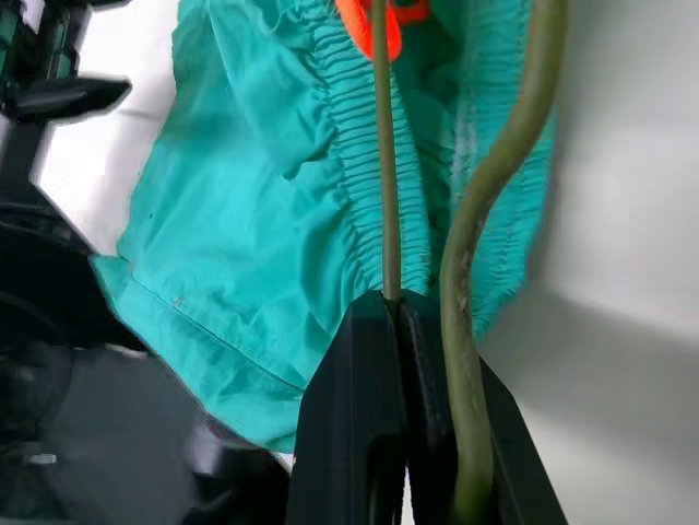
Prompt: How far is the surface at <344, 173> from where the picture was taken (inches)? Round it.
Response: 5in

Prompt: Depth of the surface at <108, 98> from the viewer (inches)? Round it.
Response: 9in

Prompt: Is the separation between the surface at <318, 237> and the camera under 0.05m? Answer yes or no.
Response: no

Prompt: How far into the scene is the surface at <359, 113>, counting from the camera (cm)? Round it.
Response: 12cm

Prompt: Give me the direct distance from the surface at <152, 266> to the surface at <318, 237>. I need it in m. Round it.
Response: 0.14m

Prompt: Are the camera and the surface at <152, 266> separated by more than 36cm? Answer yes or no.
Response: no

